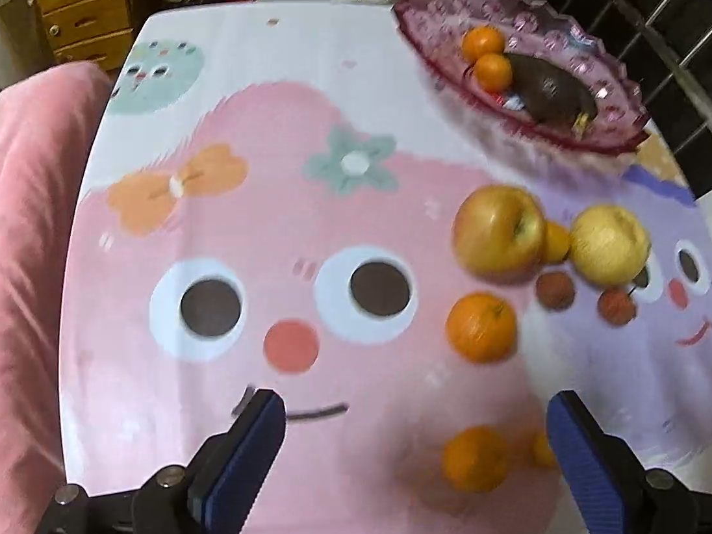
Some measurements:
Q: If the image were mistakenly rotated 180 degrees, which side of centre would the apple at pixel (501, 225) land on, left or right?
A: left
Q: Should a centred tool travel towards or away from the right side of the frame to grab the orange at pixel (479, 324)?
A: towards
